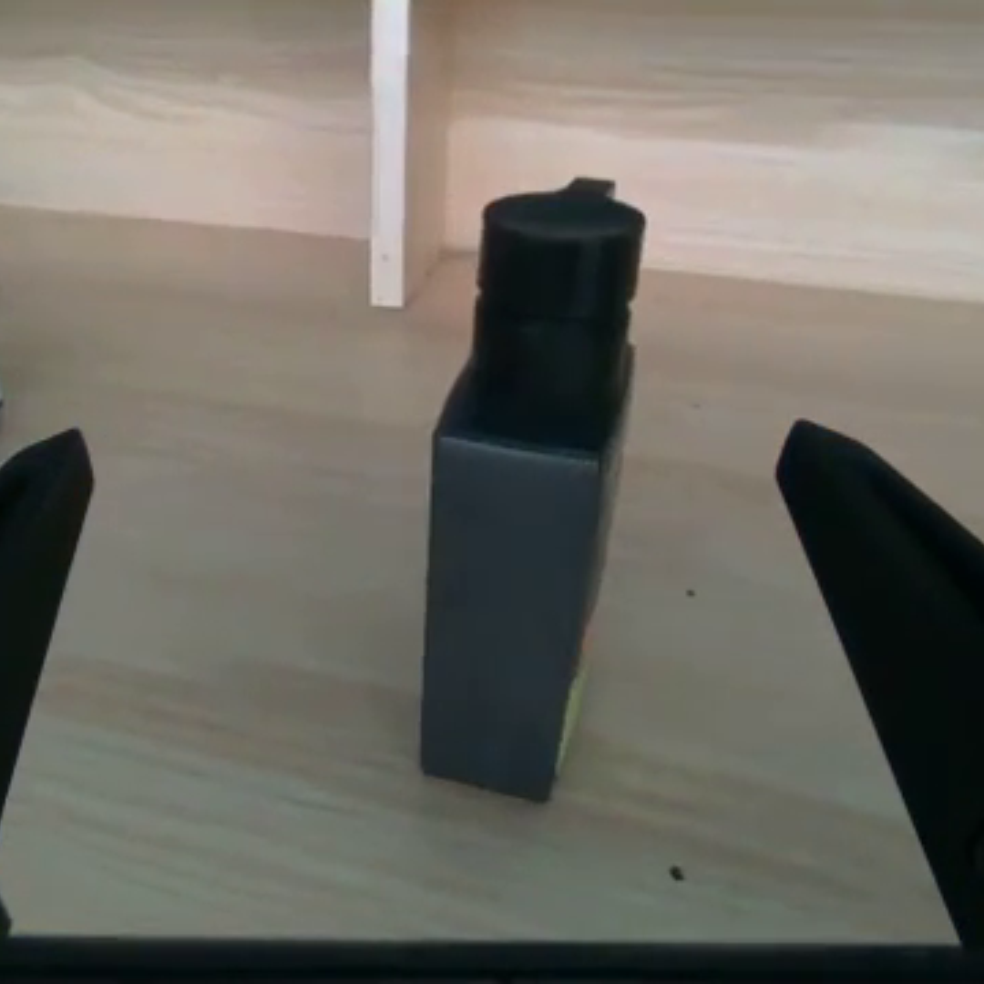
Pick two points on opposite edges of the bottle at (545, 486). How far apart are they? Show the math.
Physical size ≈ 3.7 cm
Edge pixels: (432, 468), (613, 498)
Size in pixels = √((613 - 432)² + (498 - 468)²) = 183 px
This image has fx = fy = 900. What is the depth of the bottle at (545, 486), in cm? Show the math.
Depth = focal length · physical size / size in pixels = 900 · 3.7 / 183 = 18.2 cm
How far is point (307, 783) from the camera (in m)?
0.264
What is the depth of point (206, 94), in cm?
55.9
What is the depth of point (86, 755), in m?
0.275
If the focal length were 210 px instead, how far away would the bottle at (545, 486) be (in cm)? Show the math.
Depth = focal length · physical size / size in pixels = 210 · 3.7 / 183 = 4.2 cm
